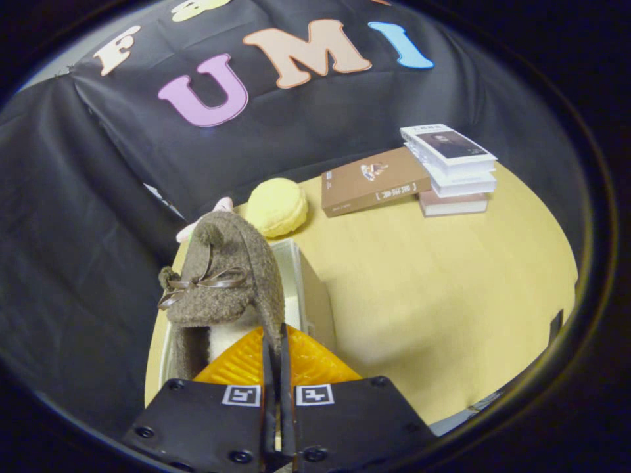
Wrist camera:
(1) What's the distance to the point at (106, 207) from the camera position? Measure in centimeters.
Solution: 47.8 centimeters
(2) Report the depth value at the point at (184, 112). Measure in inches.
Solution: 21.5 inches
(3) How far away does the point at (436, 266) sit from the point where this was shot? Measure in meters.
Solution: 0.361 meters
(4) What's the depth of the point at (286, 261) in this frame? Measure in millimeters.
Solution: 285 millimeters
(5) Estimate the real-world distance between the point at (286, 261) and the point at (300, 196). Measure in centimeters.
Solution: 25.6 centimeters
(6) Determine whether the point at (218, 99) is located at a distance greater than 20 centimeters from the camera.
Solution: yes
